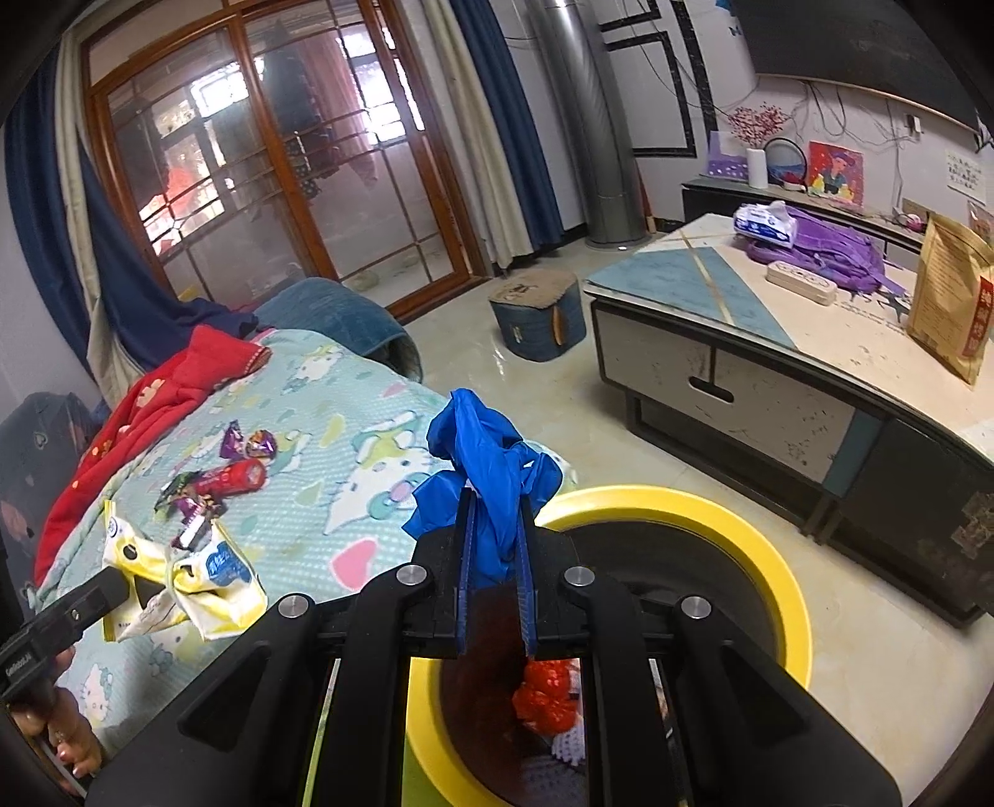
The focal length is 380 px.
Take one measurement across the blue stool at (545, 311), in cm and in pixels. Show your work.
Real size ≈ 31.2 cm
Edges: (499, 328), (580, 300)
Size in the image = √((580 − 499)² + (328 − 300)²) = 86 px
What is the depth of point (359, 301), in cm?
105.5
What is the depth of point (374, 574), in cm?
21.3
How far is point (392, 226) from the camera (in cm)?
188.5
